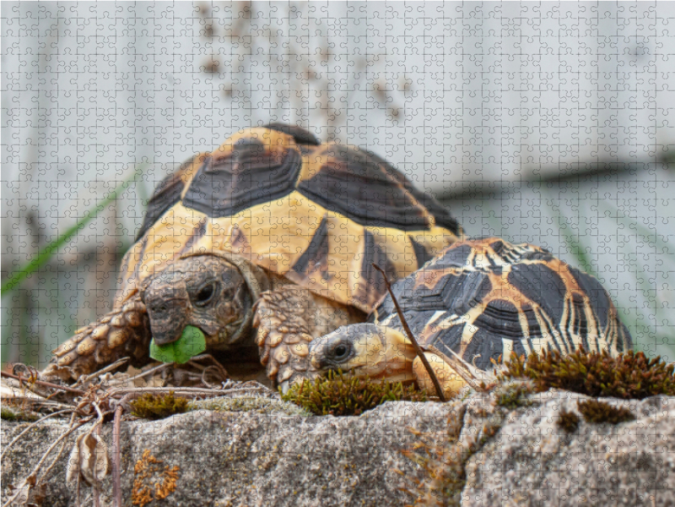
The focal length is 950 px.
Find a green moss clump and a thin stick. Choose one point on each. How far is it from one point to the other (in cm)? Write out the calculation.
Green moss clump: at (348, 394), depth ≈ 38.6 cm
Thin stick: at (412, 336), depth ≈ 34.3 cm
Gap in the image plane ≈ 3.5 cm
Depth gap = 38.6 − 34.3 = 4.3 cm
Distance = √(gap in the image plane² + depth gap²) = √(3.5² + 4.3²) = 5.5 cm
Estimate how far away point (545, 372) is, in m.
0.327
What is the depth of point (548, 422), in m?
0.311
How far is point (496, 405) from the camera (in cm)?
32.2
